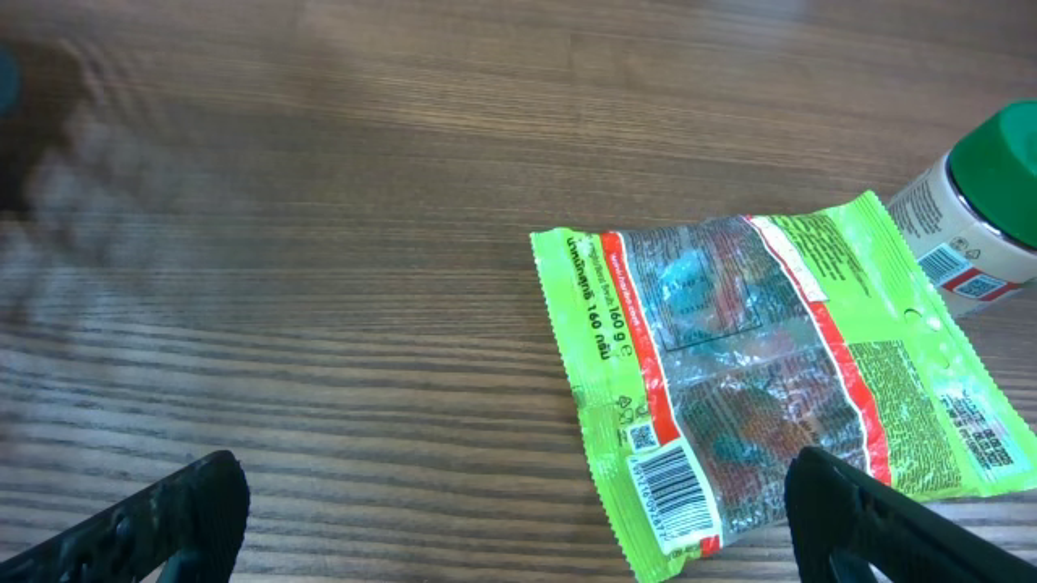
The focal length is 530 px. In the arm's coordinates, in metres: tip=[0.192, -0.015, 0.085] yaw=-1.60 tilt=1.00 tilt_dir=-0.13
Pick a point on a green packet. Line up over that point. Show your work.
Green packet: pixel (762, 339)
Spot straight below the gripper: (471, 536)
Error right in the picture ≈ 0.111 m
Error up in the picture ≈ 0.072 m
Picture right, in the arm's axes = (cos(yaw), sin(yaw)) = (cos(-1.60), sin(-1.60)) = (-0.029, -1.000)
Picture up, in the arm's axes = (-sin(yaw), cos(yaw)) = (1.000, -0.029)
Move = error right × picture right + error up × picture up = 0.111 × (-0.029, -1.000) + 0.072 × (1.000, -0.029) = (0.069, -0.113) m
Goal = tip + move = (0.192, -0.015) + (0.069, -0.113) = (0.261, -0.128) m
Distance to move = √(0.069² + (-0.113)²) = 0.132 m
Lined up to begin with (within 0.02 m)? 0.132 ≥ 0.02, so no
